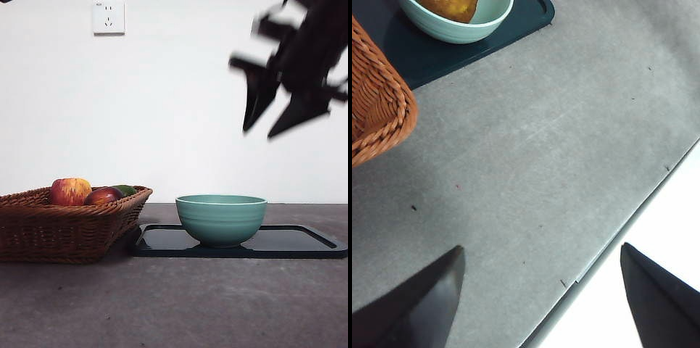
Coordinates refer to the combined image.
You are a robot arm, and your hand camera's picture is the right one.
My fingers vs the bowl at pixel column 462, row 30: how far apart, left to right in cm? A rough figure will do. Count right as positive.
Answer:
-8
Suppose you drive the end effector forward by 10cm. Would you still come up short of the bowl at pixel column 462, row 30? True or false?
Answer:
True
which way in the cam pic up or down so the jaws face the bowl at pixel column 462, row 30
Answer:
up
